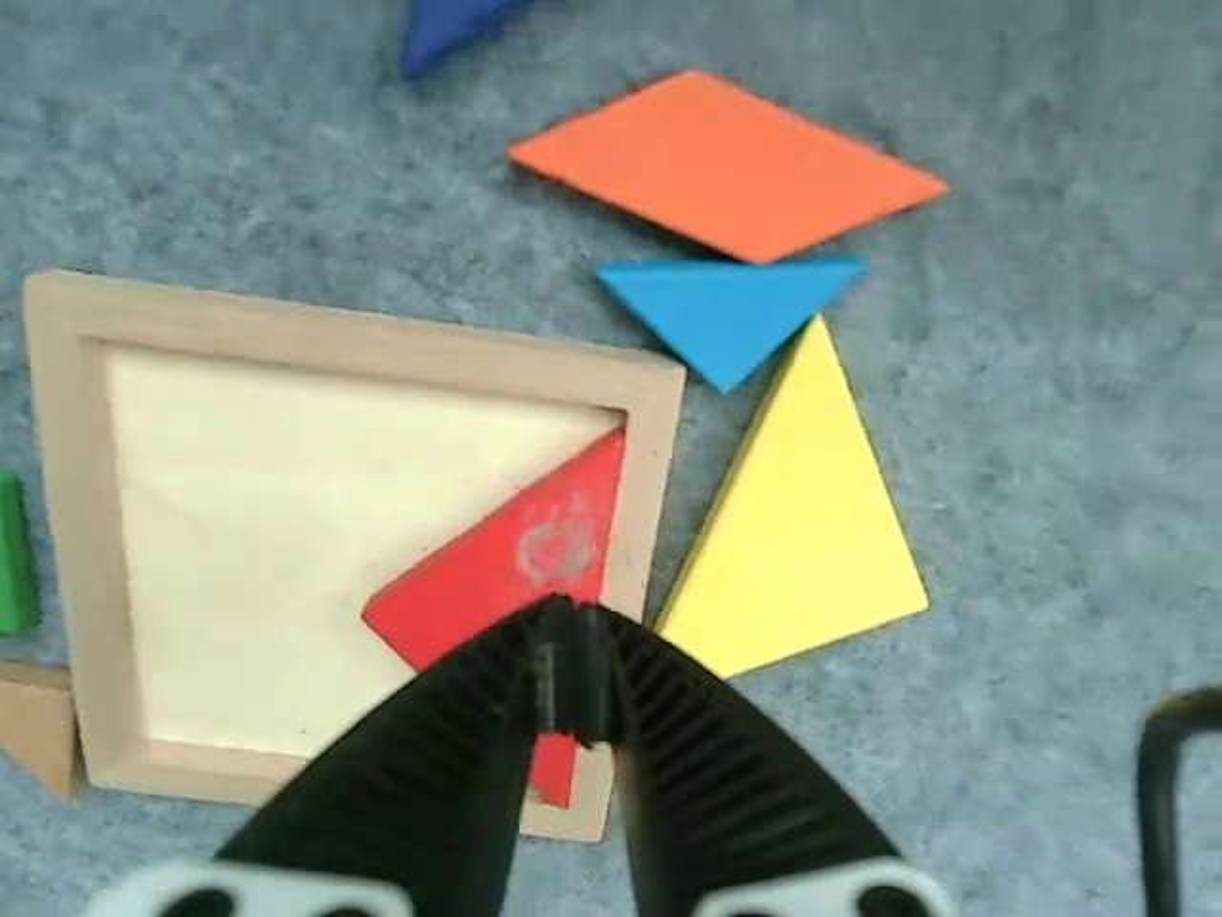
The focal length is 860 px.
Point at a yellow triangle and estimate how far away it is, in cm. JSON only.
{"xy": [791, 516], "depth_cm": 17.3}
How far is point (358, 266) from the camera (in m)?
0.163
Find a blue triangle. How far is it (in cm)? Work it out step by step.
Position in the image: (726, 308)
Edge pixels: (730, 264), (731, 388)
Size in the image = √((731 − 730)² + (388 − 264)²) = 124 px
Actual size ≈ 2.3 cm
Distance = focal length × actual size / size in the image = 860 × 2.3 / 124 = 16.0 cm
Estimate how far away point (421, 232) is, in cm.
16.0
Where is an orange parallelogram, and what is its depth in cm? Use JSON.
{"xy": [726, 165], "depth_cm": 14.6}
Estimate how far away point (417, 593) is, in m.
0.178
